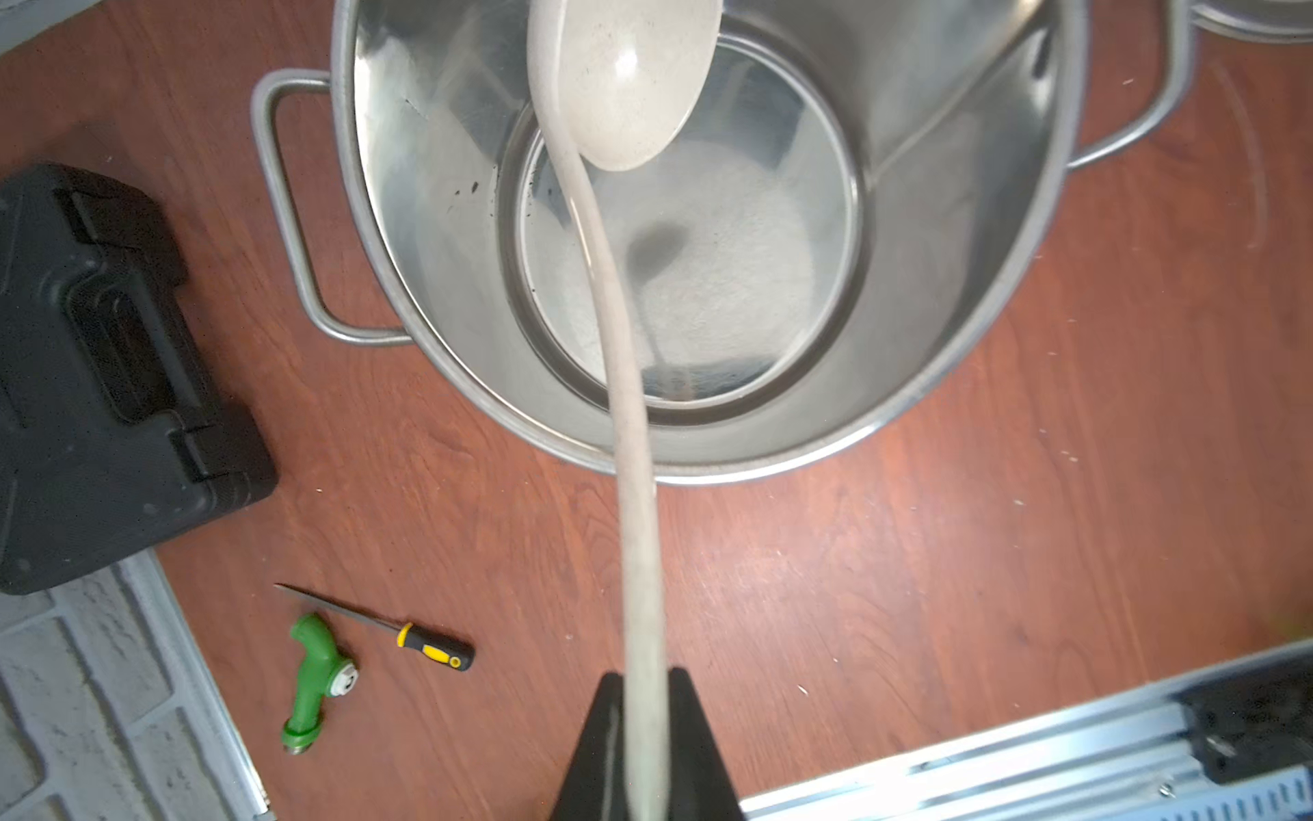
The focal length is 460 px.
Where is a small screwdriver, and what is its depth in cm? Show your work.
Position in the image: (448, 651)
Endpoints: (276, 583), (472, 661)
Size in pixels = sqrt((472 - 276)^2 + (661 - 583)^2) = 211 px
Real size: about 17.3 cm
Distance = focal length * real size / size in pixels = 460 * 17.3 / 211 = 37.7 cm
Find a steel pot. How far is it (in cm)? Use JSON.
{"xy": [827, 235], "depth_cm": 31.3}
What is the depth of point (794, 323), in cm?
32.1
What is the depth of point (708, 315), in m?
0.33
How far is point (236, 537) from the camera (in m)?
0.37
